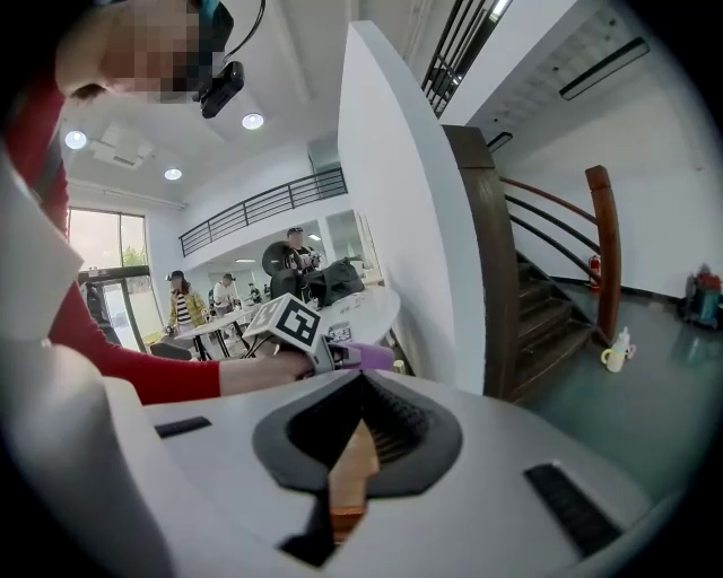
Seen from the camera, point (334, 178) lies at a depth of 3.951 metres.
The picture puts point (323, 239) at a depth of 4.093 metres.
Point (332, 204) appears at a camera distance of 3.928 metres.
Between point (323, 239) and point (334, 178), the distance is 1.642 metres.
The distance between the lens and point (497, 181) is 0.361 metres.
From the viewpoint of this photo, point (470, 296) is 0.411 metres away.
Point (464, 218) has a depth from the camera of 0.381 metres.
